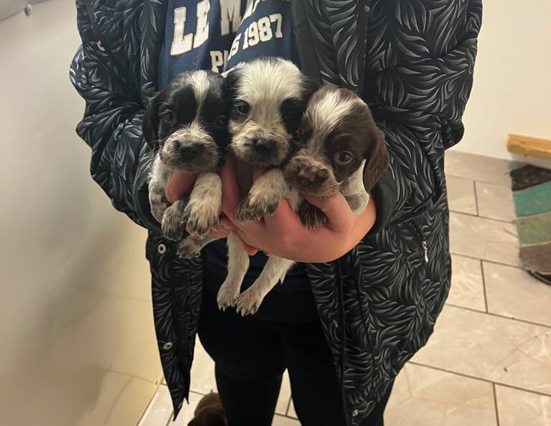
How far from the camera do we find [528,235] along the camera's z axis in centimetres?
254

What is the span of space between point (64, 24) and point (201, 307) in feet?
2.37

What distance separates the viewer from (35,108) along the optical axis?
108cm

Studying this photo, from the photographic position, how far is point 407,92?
0.76 meters

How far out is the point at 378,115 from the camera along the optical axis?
2.64 feet

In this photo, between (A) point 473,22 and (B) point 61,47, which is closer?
(A) point 473,22

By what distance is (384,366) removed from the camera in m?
1.01

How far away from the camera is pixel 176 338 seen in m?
1.08

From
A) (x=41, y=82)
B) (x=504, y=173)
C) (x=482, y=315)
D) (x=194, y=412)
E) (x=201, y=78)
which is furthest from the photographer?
(x=504, y=173)

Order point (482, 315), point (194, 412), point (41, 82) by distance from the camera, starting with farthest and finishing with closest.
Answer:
point (482, 315) > point (194, 412) > point (41, 82)

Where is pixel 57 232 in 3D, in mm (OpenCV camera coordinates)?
(-507, 46, 1185)

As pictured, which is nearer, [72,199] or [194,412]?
[72,199]

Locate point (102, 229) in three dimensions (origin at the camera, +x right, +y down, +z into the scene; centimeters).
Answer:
(-47, 5, 138)

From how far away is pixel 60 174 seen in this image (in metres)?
1.17

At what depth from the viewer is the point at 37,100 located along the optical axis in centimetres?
108

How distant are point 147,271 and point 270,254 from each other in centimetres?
108

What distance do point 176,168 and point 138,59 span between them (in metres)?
0.33

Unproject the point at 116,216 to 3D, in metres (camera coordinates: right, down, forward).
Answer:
(-0.45, 0.01, 1.45)

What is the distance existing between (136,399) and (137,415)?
0.07 m

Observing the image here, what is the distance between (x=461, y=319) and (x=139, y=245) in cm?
138

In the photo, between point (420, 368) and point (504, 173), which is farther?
point (504, 173)

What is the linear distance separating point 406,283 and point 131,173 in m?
0.53

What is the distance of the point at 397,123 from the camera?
0.80 metres
